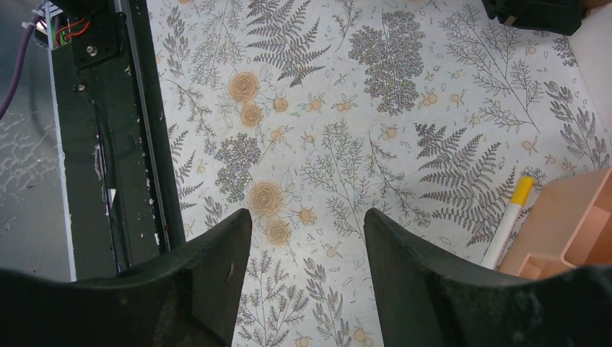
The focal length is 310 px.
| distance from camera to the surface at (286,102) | 0.383 m |
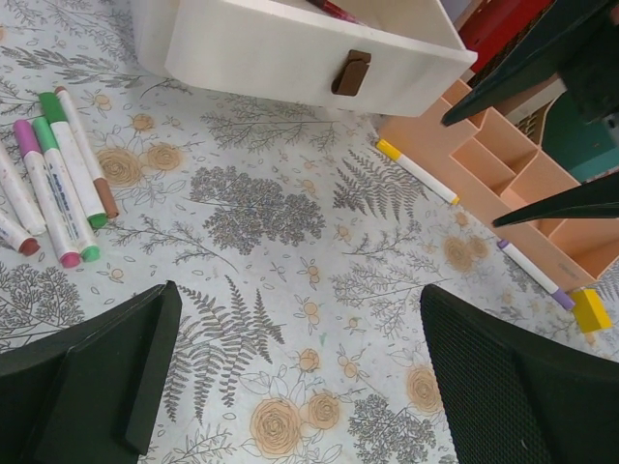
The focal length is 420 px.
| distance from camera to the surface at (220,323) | 0.315 m |
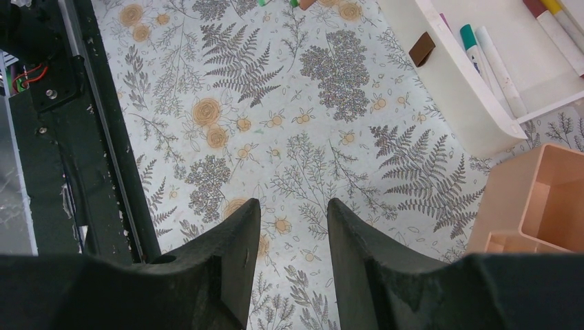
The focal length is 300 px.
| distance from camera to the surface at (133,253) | 0.370 m |
